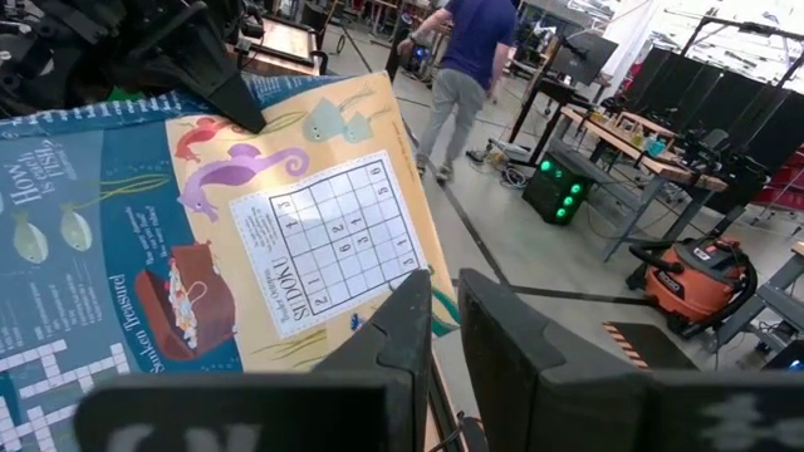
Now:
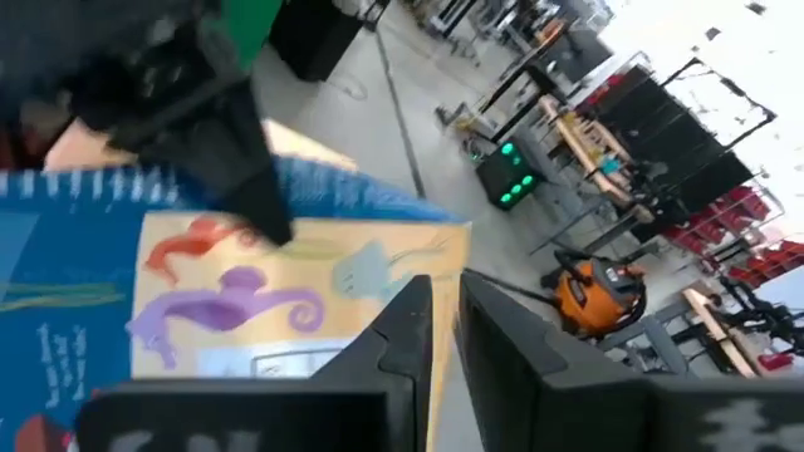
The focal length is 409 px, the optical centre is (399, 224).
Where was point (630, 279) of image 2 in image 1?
[724, 252]
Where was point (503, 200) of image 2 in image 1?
[558, 216]
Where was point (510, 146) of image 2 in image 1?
[548, 161]
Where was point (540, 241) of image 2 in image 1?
[612, 244]
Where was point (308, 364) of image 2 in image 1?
[304, 274]
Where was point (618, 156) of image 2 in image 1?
[661, 135]
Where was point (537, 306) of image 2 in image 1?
[631, 310]
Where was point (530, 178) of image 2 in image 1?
[578, 186]
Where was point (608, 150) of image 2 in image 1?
[647, 132]
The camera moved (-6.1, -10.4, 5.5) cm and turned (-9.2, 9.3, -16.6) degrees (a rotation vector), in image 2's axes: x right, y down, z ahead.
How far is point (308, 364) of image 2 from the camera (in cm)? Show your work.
In image 1: (304, 274)
Lens distortion: small
With the camera's turn undone = (304, 274) rotated by (9.2, -9.3, 16.6) degrees = (230, 169)
Shift in y = 169 − 364 = -195 px
Pixels from centre = 169 − 224 = -55 px
Depth = (focal length × move down − pixels from centre × move ahead) ÷ shift = (409 × (-10.4) − (-55) × 5.5) ÷ (-195) = (-4253.6 − (-302.5)) ÷ (-195) = -3951.1 ÷ (-195) = 20.3 cm
